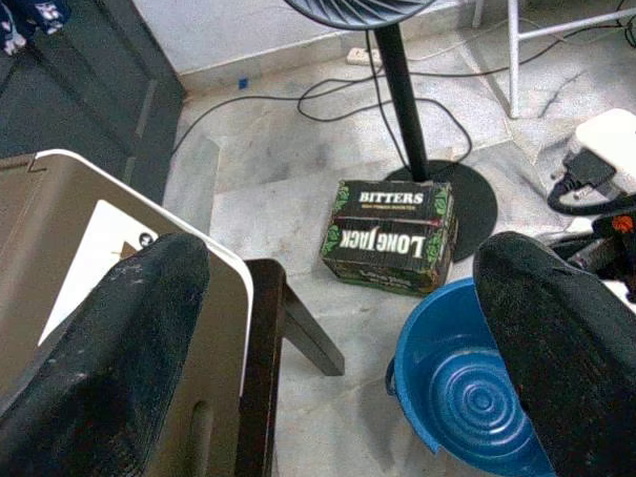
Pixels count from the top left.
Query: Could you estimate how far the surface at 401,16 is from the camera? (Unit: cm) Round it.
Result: The depth is 46 cm.
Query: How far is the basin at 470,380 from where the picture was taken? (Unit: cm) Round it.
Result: That's 76 cm.
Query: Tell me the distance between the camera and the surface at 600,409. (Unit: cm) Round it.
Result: Depth: 6 cm.
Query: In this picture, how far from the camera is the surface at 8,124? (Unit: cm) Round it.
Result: Maybe 73 cm.
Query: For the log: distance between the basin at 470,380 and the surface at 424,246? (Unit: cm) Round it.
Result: It comes to 26 cm.
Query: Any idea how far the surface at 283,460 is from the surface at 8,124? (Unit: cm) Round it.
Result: My estimate is 79 cm.
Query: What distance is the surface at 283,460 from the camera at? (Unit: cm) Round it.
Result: 80 cm or so.
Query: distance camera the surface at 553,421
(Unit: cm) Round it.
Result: Looks like 7 cm.
